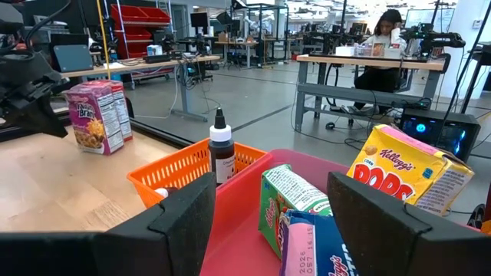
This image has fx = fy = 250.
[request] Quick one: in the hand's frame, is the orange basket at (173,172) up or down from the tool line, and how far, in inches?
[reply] down 4.1
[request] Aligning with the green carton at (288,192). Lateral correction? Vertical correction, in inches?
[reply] right 1.0, down 2.6
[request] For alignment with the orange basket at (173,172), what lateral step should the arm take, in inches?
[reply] left 4.4
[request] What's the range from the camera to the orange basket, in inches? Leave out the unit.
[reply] 13.2
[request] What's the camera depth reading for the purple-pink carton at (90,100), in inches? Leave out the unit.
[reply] 16.9
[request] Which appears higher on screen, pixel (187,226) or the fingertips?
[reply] the fingertips
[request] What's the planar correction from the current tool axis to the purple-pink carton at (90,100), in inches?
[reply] left 11.1, down 1.2
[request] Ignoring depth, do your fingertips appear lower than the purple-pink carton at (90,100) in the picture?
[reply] yes
